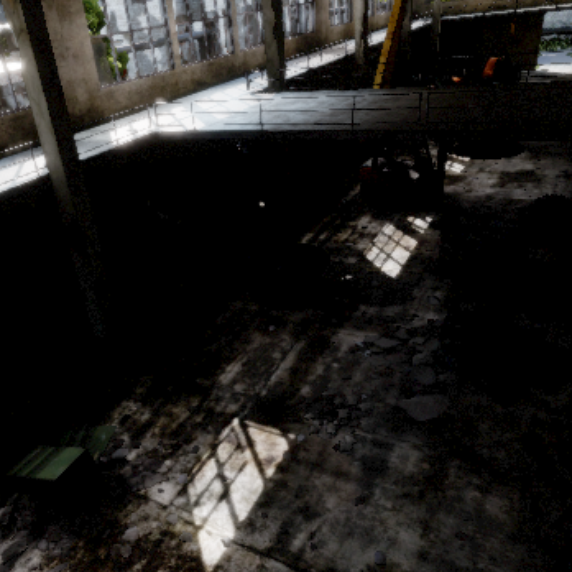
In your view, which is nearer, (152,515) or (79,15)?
(152,515)

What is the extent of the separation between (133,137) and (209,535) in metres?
9.50

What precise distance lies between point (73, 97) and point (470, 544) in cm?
1348

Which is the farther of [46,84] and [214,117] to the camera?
[214,117]

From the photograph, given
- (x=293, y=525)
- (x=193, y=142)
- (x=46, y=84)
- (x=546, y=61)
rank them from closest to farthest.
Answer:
(x=293, y=525)
(x=46, y=84)
(x=193, y=142)
(x=546, y=61)

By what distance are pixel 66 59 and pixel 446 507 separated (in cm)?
1336

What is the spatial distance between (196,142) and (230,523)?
14865 mm

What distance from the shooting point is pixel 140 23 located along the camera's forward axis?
171ft

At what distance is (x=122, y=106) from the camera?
1550 centimetres

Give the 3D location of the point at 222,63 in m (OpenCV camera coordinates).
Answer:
(-2.54, -8.41, 20.14)

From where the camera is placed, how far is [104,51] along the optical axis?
3545 centimetres

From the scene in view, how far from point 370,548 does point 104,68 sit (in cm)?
3625

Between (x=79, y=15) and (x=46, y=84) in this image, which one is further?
(x=79, y=15)

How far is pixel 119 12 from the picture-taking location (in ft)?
173

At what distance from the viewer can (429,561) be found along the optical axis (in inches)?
277

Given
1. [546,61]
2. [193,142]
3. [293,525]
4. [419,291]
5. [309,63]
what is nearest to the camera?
[293,525]

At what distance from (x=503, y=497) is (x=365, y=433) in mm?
2203

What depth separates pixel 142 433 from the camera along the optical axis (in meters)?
9.27

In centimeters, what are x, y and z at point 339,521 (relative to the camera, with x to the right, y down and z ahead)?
(72, 339, 757)

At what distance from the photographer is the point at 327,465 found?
335 inches

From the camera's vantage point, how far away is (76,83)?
13.8 m

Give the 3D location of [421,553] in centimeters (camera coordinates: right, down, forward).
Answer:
(174, 355, 714)

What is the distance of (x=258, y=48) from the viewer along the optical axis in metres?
22.5
